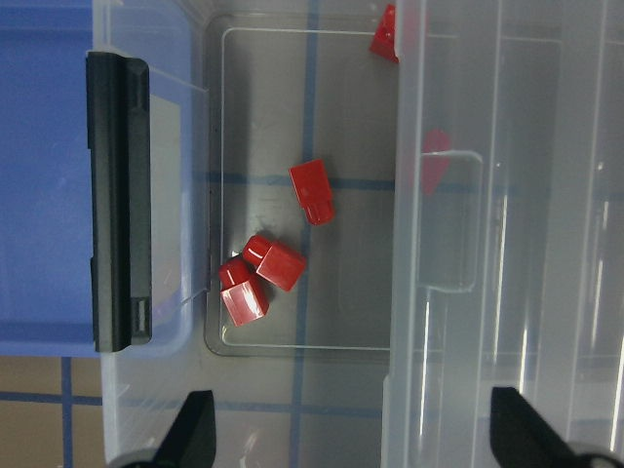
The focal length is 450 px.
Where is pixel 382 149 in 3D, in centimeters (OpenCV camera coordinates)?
(6.5, -8.3, 43.5)

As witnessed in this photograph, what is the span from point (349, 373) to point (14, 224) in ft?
1.195

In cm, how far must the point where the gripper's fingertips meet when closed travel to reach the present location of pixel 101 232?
18.6

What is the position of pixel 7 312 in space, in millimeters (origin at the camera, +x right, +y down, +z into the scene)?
(-309, 77, 453)

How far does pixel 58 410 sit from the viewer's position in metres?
0.470

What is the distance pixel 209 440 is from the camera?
140 mm

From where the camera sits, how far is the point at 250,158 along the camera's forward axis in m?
0.434

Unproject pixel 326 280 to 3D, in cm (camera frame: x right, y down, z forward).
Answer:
(1.2, 4.4, 45.2)

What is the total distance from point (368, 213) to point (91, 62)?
270mm

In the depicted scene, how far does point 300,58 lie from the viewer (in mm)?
421

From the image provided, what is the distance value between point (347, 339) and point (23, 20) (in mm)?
424

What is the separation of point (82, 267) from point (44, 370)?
4.69 inches

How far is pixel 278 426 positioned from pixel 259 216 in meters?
0.220

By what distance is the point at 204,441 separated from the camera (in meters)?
0.133

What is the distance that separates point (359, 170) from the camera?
0.437m

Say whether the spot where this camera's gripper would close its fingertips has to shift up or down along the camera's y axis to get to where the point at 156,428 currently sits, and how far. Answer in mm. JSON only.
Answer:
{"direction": "down", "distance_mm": 93}

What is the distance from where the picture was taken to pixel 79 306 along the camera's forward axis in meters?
0.452

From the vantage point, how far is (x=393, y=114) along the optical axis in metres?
0.430

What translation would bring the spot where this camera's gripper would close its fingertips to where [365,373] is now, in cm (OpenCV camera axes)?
(4.0, 8.5, 30.6)

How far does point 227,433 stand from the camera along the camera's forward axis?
472 millimetres

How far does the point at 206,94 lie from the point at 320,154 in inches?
4.73

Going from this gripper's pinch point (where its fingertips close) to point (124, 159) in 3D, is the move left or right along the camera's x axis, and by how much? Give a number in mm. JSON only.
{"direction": "left", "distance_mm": 126}
